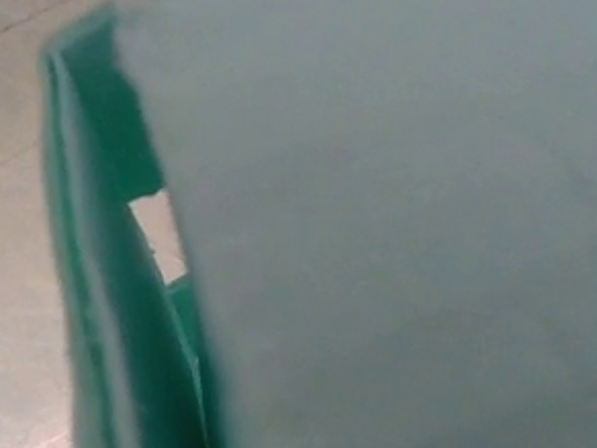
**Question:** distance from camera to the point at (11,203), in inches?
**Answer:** 8.9 in

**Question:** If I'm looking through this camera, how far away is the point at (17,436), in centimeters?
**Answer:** 24.1 cm

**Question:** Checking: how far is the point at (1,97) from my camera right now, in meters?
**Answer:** 0.218 m

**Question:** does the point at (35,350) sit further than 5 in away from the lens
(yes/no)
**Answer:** yes

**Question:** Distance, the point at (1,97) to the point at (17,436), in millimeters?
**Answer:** 104 mm

